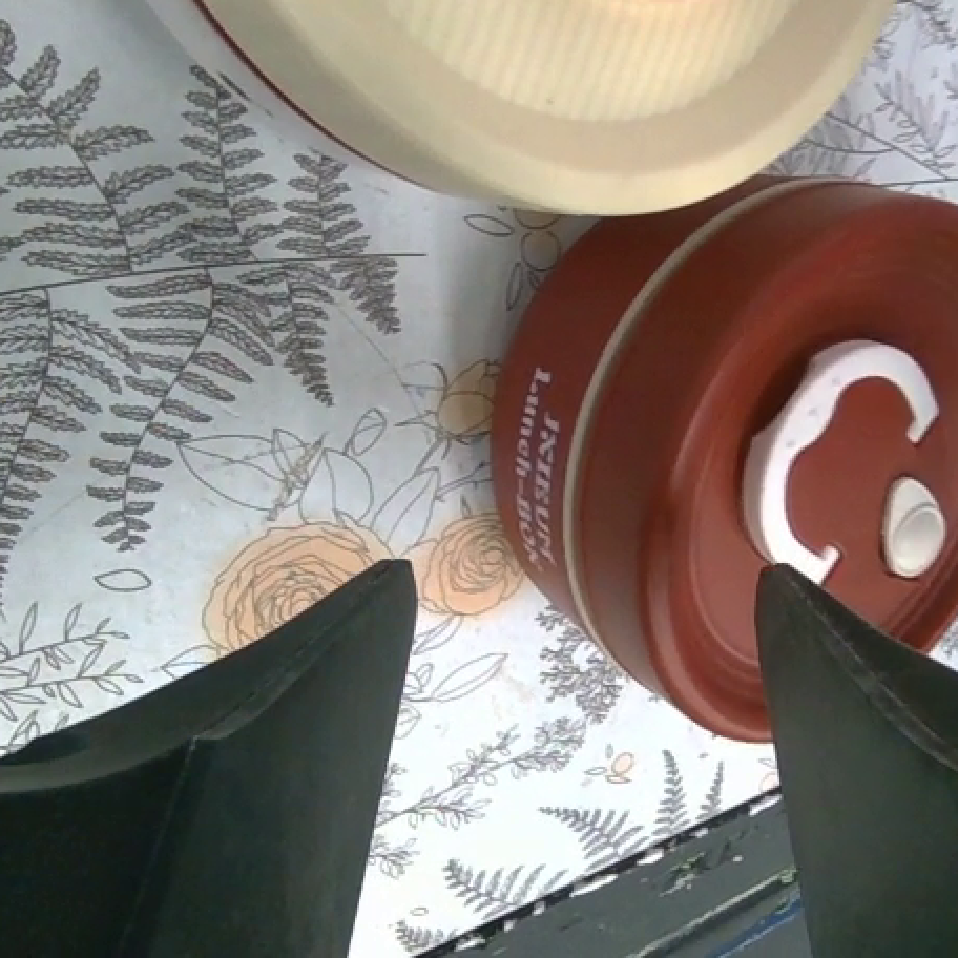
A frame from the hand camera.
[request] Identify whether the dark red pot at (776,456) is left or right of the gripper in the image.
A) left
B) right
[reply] B
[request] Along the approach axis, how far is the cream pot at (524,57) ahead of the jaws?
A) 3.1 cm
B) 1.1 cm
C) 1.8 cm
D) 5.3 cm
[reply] A
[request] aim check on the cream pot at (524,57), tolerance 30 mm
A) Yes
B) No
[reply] B
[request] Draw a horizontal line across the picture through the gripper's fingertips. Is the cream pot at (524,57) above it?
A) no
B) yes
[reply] B
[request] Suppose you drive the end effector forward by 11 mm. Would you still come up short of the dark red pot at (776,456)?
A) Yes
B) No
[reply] A
